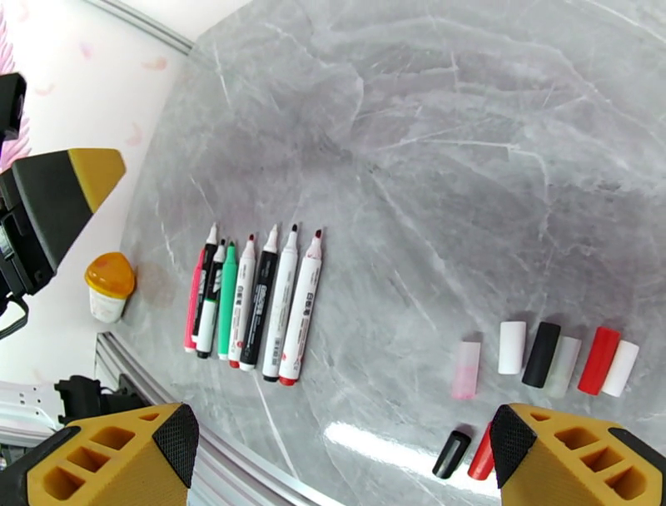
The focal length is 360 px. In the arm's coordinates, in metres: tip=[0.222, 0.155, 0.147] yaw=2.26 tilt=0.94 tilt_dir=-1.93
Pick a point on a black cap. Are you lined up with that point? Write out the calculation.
Black cap: pixel (451, 453)
Spot straight below the gripper: (470, 386)
Gap right in the picture ≈ -0.012 m
Gap up in the picture ≈ -0.044 m
Picture right, in the arm's axes = (cos(yaw), sin(yaw)) = (cos(2.26), sin(2.26)) = (-0.636, 0.772)
Picture up, in the arm's axes = (-sin(yaw), cos(yaw)) = (-0.772, -0.636)
Move = gap right * picture right + gap up * picture up = -0.012 * (-0.636, 0.772) + (-0.044) * (-0.772, -0.636) = (0.042, 0.019) m
Target = tip + move = (0.222, 0.155) + (0.042, 0.019) = (0.264, 0.174) m
Distance to move = sqrt(0.042^2 + 0.019^2) = 0.046 m
Lined up (within 0.02 m)? 0.046 >= 0.02, so no
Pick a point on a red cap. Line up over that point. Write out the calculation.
Red cap: pixel (481, 453)
Spot straight below the gripper: (470, 386)
Gap right in the picture ≈ 0.009 m
Gap up in the picture ≈ -0.045 m
Picture right, in the arm's axes = (cos(yaw), sin(yaw)) = (cos(2.26), sin(2.26)) = (-0.636, 0.772)
Picture up, in the arm's axes = (-sin(yaw), cos(yaw)) = (-0.772, -0.636)
Move = gap right * picture right + gap up * picture up = 0.009 * (-0.636, 0.772) + (-0.045) * (-0.772, -0.636) = (0.029, 0.036) m
Target = tip + move = (0.222, 0.155) + (0.029, 0.036) = (0.251, 0.191) m
Distance to move = sqrt(0.029^2 + 0.036^2) = 0.046 m
Lined up before the move (within 0.02 m)? 0.046 >= 0.02, so no
